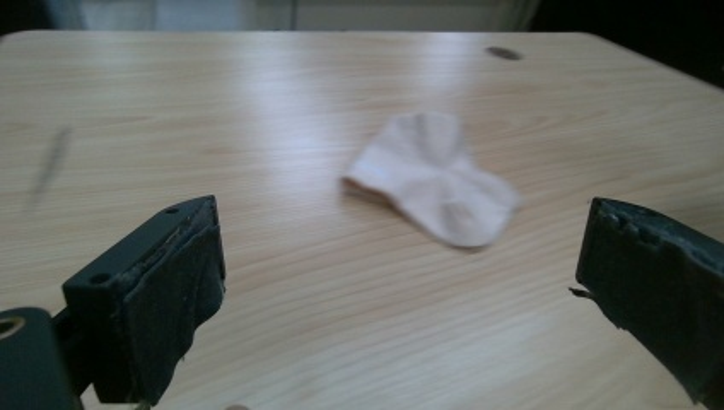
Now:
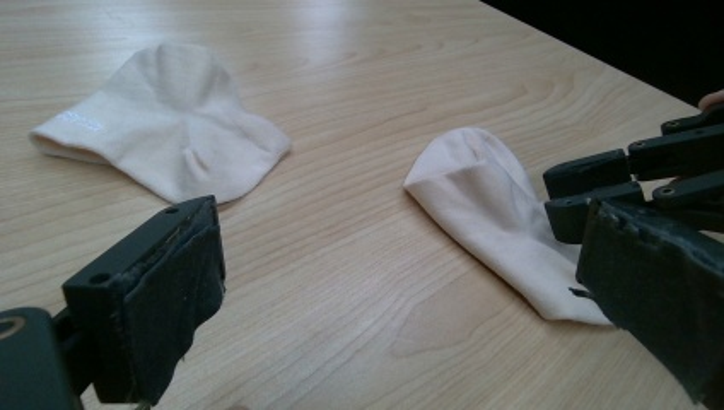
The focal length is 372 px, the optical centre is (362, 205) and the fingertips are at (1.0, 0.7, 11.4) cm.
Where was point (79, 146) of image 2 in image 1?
[374, 188]
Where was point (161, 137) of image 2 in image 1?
[425, 187]
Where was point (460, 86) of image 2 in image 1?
[655, 155]
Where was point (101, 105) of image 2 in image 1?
[380, 157]
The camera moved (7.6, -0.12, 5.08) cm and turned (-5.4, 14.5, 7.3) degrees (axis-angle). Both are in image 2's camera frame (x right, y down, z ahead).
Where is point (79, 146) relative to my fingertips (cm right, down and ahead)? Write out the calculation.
Same point in image 1: (374, 188)
Lens distortion: small
Without the rotation = (374, 188) rotated by (5.4, -14.5, -7.3) degrees = (274, 156)
Disparity in x = 274 - 79 = 195 px
Pixels from centre = 274 - 362 = -88 px
Depth = (focal length * move right - pixels from centre * move ahead) / disparity = (372 * 7.6 - (-88) * 5.08) / 195 = (2827.2 - (-447.04)) / 195 = 3274.24 / 195 = 16.8 cm
Right of the camera = (x - centre x) * depth / focal length = (79 - 362) * 16.8 / 372 = -12.8 cm
Down from the camera = (y - centre y) * depth / focal length = (146 - 205) * 16.8 / 372 = -2.7 cm
Offset = (right, down, depth) - fingertips = (-12.8, -2.7, 16.8) - (1.0, 0.7, 11.4) = (-13.8, -3.4, 5.4) cm
Is that point where the fingertips would close? no
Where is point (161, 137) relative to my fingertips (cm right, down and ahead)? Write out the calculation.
Same point in image 1: (425, 187)
Lens distortion: small
Without the rotation = (425, 187) rotated by (5.4, -14.5, -7.3) degrees = (325, 150)
Disparity in x = 325 - 161 = 164 px
Pixels from centre = 325 - 362 = -37 px
Depth = (focal length * move right - pixels from centre * move ahead) / disparity = (372 * 7.6 - (-37) * 5.08) / 164 = (2827.2 - (-187.96)) / 164 = 3015.16 / 164 = 18.4 cm
Right of the camera = (x - centre x) * depth / focal length = (161 - 362) * 18.4 / 372 = -9.9 cm
Down from the camera = (y - centre y) * depth / focal length = (137 - 205) * 18.4 / 372 = -3.4 cm
Offset = (right, down, depth) - fingertips = (-9.9, -3.4, 18.4) - (1.0, 0.7, 11.4) = (-10.9, -4.1, 7.0) cm
Is that point where the fingertips would close? no
